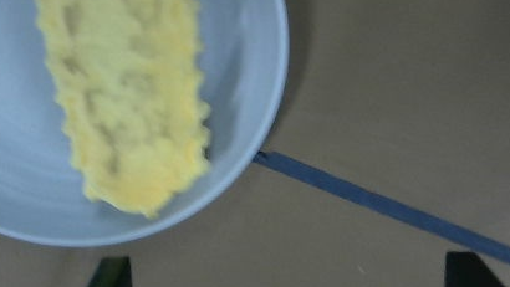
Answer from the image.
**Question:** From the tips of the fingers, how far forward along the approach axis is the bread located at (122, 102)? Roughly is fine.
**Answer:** 9 cm.

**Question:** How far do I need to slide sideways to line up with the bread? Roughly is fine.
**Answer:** 6 cm to the left.

